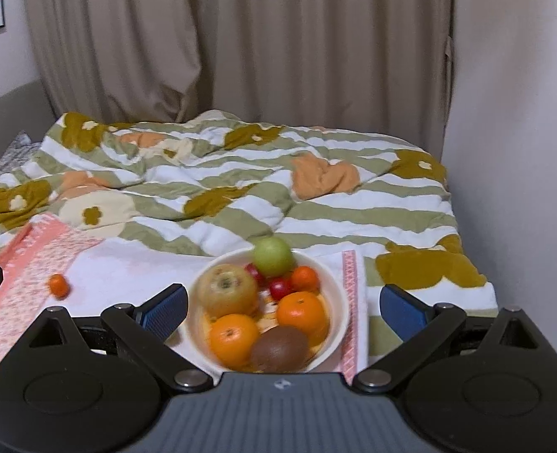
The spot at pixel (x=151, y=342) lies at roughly 2.8 inches from the camera.
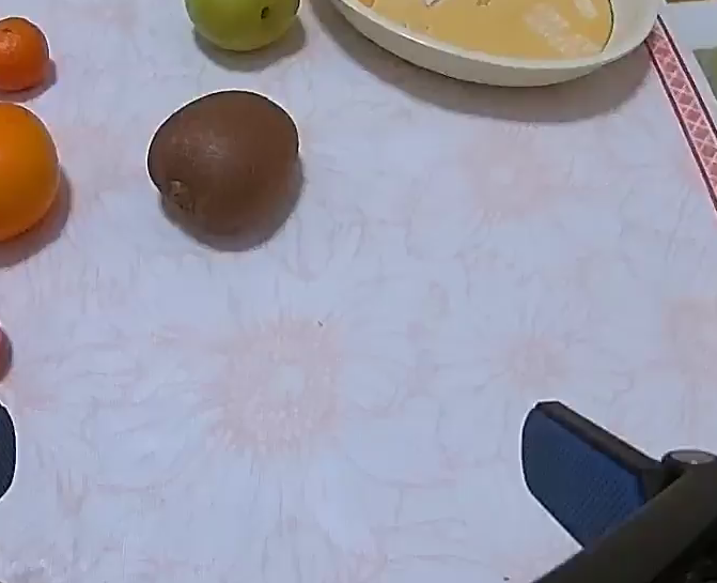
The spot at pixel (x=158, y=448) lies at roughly 10.5 inches from the camera.
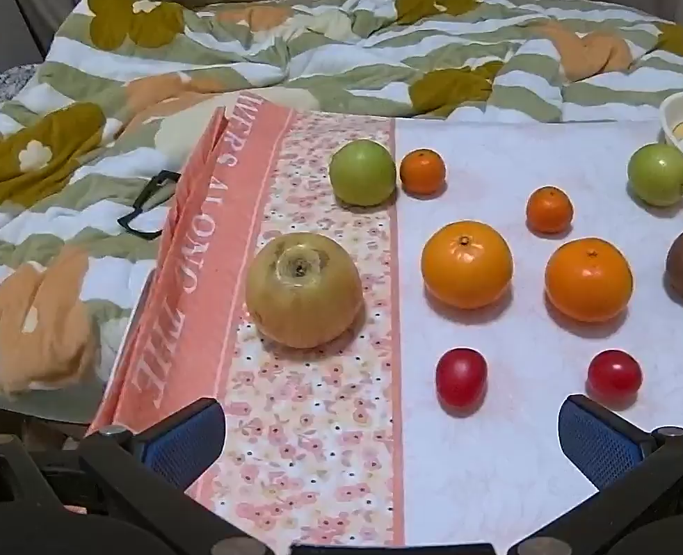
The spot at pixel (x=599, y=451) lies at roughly 4.3 inches from the camera.
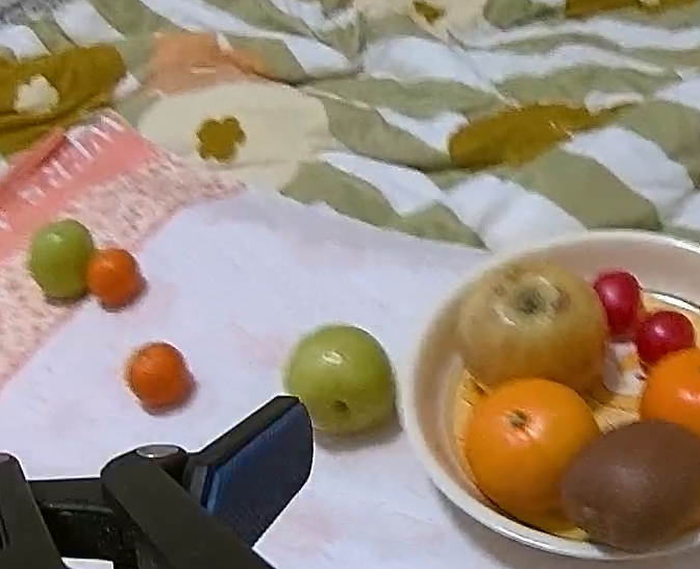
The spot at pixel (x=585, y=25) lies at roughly 42.3 inches from the camera.
